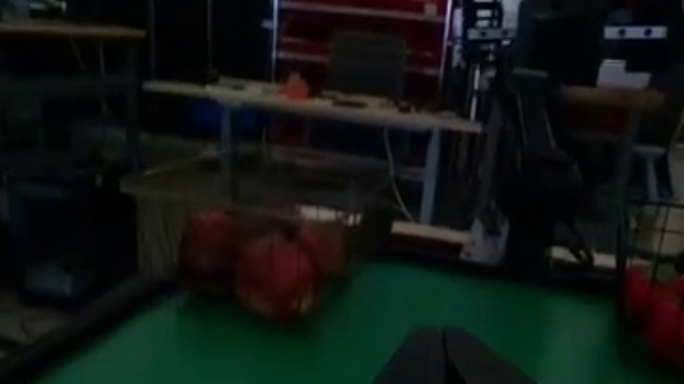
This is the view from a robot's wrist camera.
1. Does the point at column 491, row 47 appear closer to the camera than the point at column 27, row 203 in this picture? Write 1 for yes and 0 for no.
1
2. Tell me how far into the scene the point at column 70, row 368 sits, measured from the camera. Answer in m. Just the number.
0.494
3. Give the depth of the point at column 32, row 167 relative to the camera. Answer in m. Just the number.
2.665
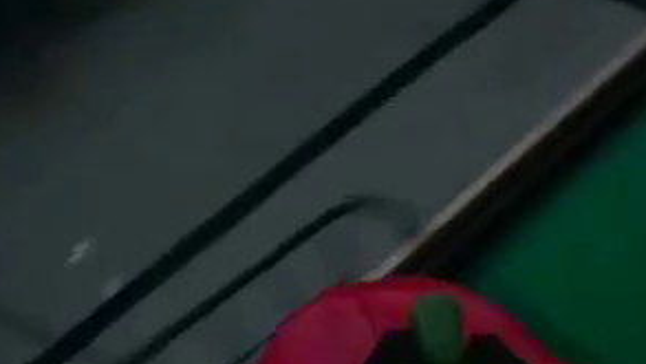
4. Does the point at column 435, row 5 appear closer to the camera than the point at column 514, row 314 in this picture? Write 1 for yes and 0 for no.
0
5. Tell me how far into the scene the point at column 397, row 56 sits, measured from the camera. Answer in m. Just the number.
2.022
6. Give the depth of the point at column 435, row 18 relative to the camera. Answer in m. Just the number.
2.080
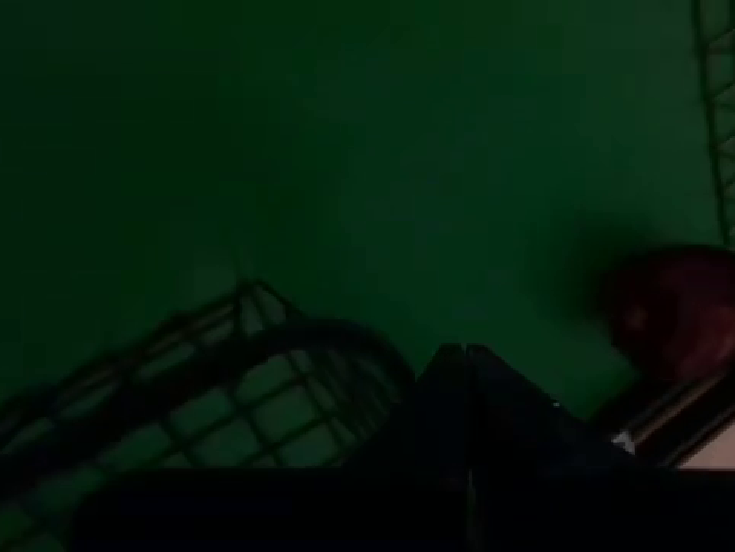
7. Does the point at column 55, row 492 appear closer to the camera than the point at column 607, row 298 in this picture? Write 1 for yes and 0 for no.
1
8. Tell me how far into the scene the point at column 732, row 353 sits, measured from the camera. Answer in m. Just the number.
0.237
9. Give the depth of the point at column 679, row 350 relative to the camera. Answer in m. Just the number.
0.233
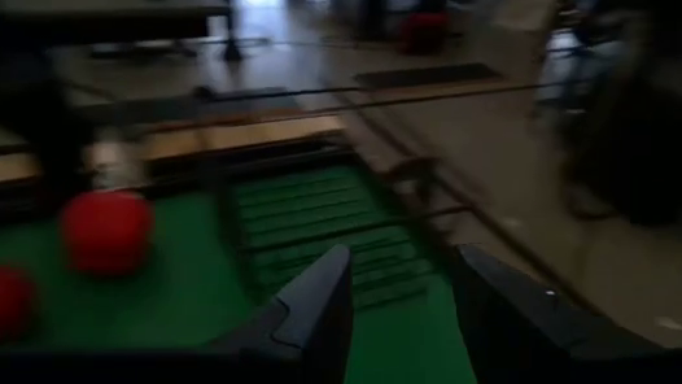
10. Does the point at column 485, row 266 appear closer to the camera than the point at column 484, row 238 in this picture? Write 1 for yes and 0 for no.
1
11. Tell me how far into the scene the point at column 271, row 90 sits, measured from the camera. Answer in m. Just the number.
3.198
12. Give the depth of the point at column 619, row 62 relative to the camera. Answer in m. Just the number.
2.048
